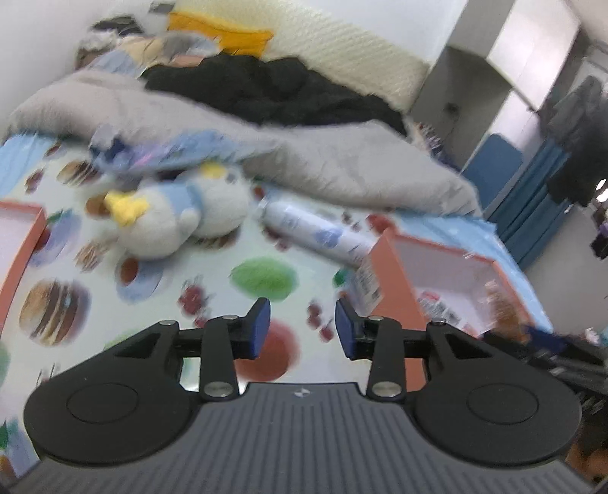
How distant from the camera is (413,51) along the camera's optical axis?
1643 millimetres

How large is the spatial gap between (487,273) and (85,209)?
82.6cm

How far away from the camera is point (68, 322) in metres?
0.246

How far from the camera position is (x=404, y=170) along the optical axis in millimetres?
771

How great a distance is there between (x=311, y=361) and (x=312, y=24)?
1.875 m

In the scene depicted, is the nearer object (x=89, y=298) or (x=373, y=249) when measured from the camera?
(x=89, y=298)

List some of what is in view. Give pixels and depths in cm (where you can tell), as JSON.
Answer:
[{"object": "white bottle", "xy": [315, 236], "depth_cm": 50.3}, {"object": "orange lid", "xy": [23, 243]}, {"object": "orange box", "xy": [395, 274], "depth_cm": 39.5}, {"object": "plush penguin", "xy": [175, 220], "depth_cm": 33.9}, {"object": "fruit-print sheet", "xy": [262, 274], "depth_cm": 44.1}]

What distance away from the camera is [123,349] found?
0.072 m

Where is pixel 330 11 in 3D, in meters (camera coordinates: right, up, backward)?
(0.173, 1.498, -1.422)

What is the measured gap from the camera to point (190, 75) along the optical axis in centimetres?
62.2

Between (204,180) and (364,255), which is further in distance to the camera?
(364,255)

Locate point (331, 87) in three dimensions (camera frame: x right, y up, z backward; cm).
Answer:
(9.8, 54.2, -91.3)

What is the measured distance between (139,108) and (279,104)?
350 mm

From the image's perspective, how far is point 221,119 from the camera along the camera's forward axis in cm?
61.4

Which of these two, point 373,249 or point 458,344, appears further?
point 373,249

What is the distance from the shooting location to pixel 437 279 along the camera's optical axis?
0.556 metres

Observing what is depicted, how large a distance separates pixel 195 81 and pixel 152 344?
74.2 cm

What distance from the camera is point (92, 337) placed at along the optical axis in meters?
0.252
